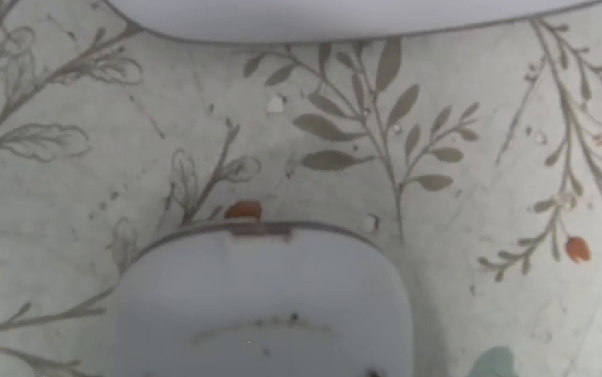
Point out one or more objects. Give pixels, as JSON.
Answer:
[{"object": "white mouse", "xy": [257, 369]}]

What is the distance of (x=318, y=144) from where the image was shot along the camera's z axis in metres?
0.098

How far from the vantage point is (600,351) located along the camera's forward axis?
4.29 inches

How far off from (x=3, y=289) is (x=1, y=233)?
0.43 inches

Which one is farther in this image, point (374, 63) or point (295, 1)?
point (374, 63)

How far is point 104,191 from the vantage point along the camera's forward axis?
0.307 feet

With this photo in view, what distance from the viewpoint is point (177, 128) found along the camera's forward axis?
0.094 meters

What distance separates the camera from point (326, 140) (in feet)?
0.323

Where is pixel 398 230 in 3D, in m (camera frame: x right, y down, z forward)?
(0.021, 0.008, 0.101)

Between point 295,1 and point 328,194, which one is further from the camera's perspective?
point 328,194

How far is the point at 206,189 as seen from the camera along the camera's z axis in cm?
9.6

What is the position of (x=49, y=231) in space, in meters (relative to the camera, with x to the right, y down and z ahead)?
(-0.051, 0.008, 0.093)

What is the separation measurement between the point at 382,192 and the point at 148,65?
0.180 feet

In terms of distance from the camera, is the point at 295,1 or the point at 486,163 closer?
the point at 295,1

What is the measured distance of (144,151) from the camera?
94mm

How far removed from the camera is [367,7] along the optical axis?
0.077 m

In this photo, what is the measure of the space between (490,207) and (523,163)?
12 mm

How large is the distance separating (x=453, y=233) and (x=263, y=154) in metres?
0.044
